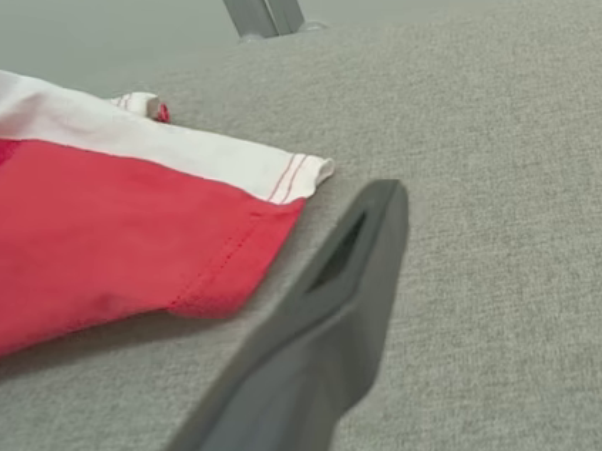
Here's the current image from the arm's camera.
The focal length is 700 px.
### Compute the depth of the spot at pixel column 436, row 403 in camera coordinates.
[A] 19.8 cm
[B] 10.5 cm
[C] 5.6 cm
[A] 19.8 cm

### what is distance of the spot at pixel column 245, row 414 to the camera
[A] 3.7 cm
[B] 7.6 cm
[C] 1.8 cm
[B] 7.6 cm

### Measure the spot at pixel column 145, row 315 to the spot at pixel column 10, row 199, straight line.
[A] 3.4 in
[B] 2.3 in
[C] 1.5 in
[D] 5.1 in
[B] 2.3 in

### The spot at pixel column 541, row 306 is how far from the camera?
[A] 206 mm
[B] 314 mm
[A] 206 mm

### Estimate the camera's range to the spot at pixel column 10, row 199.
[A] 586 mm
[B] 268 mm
[B] 268 mm

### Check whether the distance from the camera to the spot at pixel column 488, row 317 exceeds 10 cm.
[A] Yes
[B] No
[A] Yes

